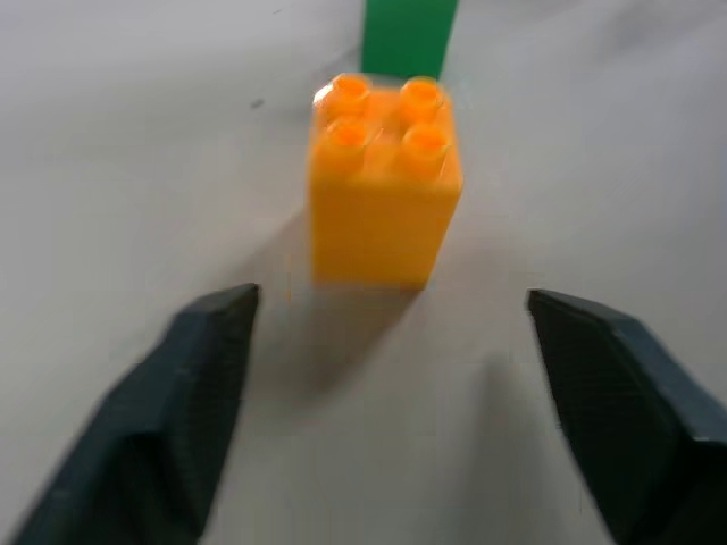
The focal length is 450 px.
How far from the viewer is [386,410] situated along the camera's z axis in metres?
0.105

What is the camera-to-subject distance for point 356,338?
115mm

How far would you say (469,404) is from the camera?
0.105 m

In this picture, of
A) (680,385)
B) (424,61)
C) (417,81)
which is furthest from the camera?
(424,61)

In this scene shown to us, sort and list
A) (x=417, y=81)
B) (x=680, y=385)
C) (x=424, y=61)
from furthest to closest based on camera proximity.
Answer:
(x=424, y=61)
(x=417, y=81)
(x=680, y=385)

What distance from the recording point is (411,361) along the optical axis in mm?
112

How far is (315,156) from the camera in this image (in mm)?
95

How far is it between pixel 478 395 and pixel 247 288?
60mm

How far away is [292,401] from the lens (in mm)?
104

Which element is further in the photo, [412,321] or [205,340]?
[412,321]

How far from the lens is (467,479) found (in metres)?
0.095

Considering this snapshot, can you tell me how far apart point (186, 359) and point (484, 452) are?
2.63 inches

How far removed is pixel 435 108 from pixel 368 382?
0.216ft

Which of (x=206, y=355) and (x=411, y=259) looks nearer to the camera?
(x=206, y=355)

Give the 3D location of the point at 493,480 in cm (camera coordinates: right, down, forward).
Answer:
(2.7, 4.4, 9.4)

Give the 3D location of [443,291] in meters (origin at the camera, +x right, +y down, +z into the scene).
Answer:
(0.022, 0.005, 0.123)

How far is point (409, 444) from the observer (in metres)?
0.100

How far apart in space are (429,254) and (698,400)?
6.3cm

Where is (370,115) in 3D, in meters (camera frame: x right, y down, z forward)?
(0.002, -0.037, 0.104)

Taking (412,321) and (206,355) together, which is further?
(412,321)

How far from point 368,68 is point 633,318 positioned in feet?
0.462

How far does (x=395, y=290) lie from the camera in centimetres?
12.3
